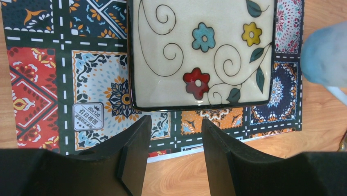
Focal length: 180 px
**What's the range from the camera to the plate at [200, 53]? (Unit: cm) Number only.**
22.1

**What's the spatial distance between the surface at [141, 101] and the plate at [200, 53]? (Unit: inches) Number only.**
3.8

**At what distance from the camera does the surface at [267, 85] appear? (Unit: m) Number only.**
0.263

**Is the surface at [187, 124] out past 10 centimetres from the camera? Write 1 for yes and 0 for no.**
1

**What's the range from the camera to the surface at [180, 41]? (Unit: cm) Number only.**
20.9

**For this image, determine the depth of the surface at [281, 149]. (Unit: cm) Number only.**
31.9

